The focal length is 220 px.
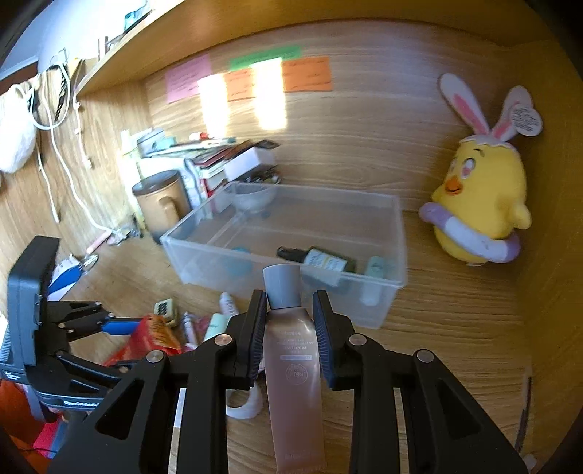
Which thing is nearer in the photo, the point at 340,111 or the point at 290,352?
the point at 290,352

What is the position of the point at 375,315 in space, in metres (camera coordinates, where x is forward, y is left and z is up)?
(0.189, -0.081, -0.069)

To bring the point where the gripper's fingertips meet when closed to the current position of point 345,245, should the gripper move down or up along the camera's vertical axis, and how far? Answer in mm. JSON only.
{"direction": "up", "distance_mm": 31}

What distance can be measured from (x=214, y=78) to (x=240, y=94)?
0.250 ft

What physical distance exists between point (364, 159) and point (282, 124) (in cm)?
16.1

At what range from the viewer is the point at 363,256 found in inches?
11.45

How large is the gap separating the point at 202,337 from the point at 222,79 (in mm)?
446

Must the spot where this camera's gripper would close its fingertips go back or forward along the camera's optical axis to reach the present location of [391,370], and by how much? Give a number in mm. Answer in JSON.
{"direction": "back", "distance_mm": 65}

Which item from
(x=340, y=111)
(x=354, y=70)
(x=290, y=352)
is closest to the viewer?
(x=290, y=352)

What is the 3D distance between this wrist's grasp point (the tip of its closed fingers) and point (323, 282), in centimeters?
6.1

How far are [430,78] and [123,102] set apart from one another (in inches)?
25.11

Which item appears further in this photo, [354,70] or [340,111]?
[340,111]

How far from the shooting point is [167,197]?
1.007 ft

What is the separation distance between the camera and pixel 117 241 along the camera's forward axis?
0.390m

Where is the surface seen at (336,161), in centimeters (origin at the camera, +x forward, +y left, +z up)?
(37.8, -8.7, 14.3)

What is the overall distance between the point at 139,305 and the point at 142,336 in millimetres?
103

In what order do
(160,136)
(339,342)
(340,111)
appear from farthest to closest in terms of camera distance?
(160,136) → (340,111) → (339,342)

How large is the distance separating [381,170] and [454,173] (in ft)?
0.474

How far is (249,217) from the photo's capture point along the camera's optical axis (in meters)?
0.379

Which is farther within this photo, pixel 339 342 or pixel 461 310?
pixel 461 310

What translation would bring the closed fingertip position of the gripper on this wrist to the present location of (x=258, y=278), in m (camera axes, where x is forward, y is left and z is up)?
(0.083, 0.029, 0.002)

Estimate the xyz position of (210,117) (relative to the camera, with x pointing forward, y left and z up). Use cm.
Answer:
(41.1, 16.7, 26.7)

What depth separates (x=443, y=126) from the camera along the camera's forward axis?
0.859ft

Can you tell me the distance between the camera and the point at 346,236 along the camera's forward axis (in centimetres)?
32.3

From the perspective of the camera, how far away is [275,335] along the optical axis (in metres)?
0.110

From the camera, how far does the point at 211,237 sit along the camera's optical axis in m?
0.323

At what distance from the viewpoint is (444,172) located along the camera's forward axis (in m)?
0.304
